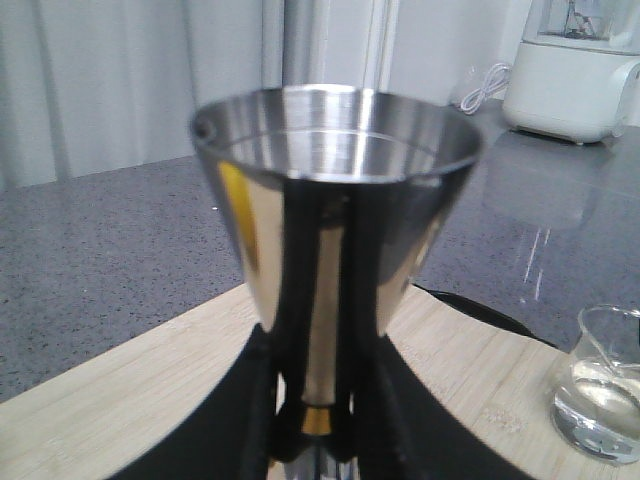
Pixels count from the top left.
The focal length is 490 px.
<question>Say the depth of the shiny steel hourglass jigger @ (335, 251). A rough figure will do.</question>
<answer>approximately 3 in</answer>
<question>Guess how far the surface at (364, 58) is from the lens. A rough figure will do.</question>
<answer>approximately 35 in</answer>
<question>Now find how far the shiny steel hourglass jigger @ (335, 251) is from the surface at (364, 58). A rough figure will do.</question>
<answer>approximately 34 in</answer>
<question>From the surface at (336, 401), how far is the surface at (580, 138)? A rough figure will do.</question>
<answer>approximately 37 in</answer>
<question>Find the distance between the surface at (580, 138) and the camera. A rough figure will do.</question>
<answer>approximately 35 in</answer>
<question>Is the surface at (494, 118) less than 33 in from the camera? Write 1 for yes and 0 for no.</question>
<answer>0</answer>
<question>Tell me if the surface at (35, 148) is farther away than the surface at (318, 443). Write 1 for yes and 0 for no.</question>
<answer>1</answer>
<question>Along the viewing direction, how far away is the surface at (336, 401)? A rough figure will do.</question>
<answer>approximately 3 in</answer>
